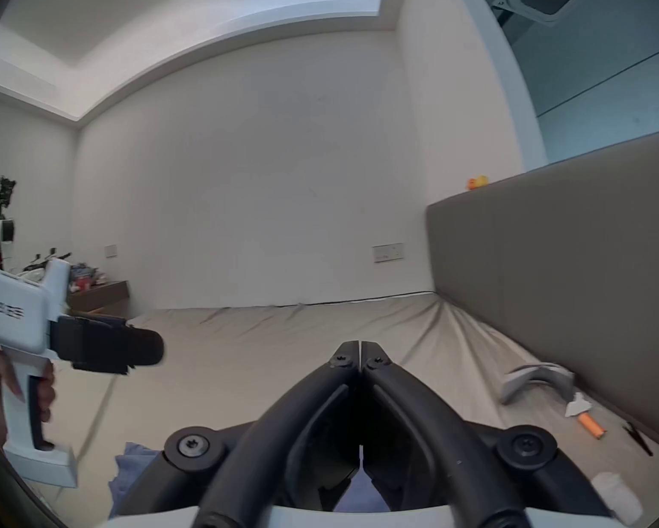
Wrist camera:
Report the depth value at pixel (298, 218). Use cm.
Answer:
about 138.1 centimetres
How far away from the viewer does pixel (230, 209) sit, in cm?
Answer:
about 140.2 centimetres
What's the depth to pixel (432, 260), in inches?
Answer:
about 50.0 inches
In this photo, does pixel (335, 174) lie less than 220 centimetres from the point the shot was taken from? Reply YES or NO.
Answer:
YES
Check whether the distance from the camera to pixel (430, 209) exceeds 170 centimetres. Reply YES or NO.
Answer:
NO
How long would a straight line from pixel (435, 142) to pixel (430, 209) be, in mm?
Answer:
about 358 millimetres
